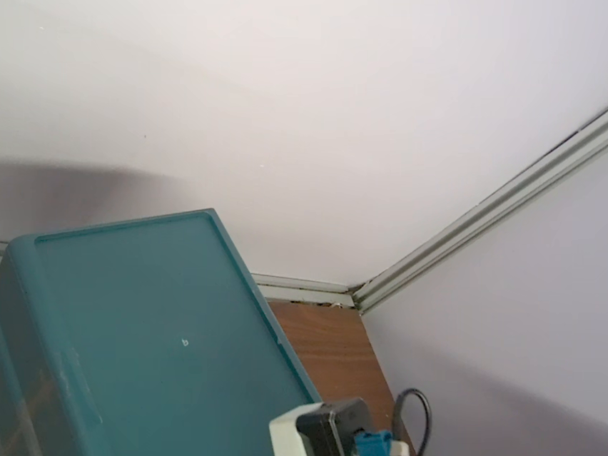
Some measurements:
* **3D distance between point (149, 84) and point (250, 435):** 27.9 centimeters
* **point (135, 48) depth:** 37.1 centimeters
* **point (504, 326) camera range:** 78.5 centimeters
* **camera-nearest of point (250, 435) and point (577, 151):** Point (250, 435)
